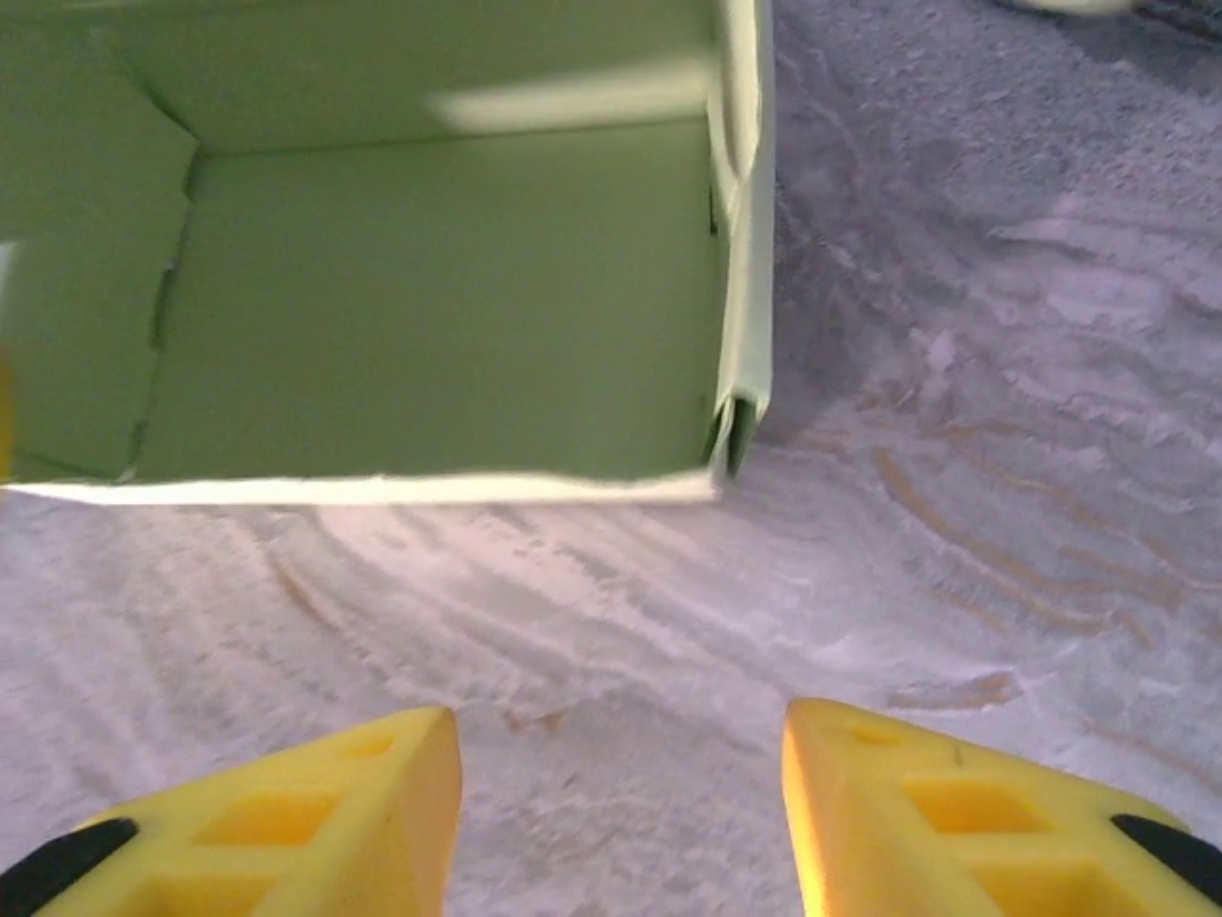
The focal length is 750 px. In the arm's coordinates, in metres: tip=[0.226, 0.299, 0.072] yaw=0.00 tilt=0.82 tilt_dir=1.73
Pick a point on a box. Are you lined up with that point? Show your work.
Box: pixel (337, 249)
Where the gripper would land, going straight down: (670, 743)
Offset right in the image ≈ -0.078 m
Offset up in the image ≈ 0.118 m
Image right, in the arm's axes = (cos(yaw), sin(yaw)) = (cos(0.00), sin(0.00)) = (1.000, 0.000)
Image up, in the arm's axes = (-sin(yaw), cos(yaw)) = (0.000, 1.000)
Move = offset right * image right + offset up * image up = -0.078 * (1.000, 0.000) + 0.118 * (0.000, 1.000) = (-0.078, 0.118) m
Target = tip + move = (0.226, 0.299) + (-0.078, 0.118) = (0.148, 0.417) m
Length of the move = sqrt((-0.078)^2 + 0.118^2) = 0.141 m
Lined up (within 0.02 m)? 0.141 >= 0.02, so no
